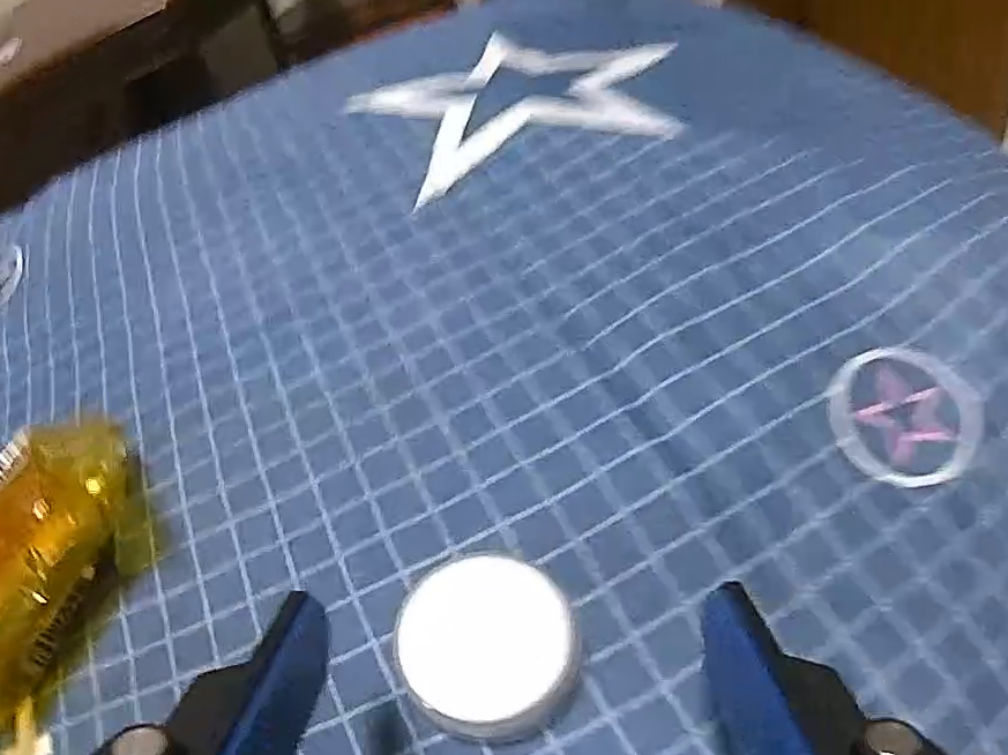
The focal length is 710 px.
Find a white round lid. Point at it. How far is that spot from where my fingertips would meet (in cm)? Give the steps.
Where the fingertips would meet: at (516, 615), depth ≈ 13.1 cm
White round lid: at (490, 644), depth ≈ 13.8 cm
Ahead = object depth - fingertip depth = 13.8 - 13.1 = 0.7 cm
Right of the fingertips ≈ -0.5 cm
Down from the fingertips ≈ 0.8 cm
Straight-line distance = √(ahead² + right² + down²) = √(0.7² + (-0.5)² + 0.8²) = 1.2 cm
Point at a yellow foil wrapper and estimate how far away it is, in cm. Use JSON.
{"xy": [14, 569], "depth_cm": 14.5}
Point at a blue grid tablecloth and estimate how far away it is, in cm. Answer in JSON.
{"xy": [627, 313], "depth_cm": 20.0}
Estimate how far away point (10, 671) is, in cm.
14.3
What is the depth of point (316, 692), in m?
0.108
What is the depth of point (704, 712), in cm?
13.1
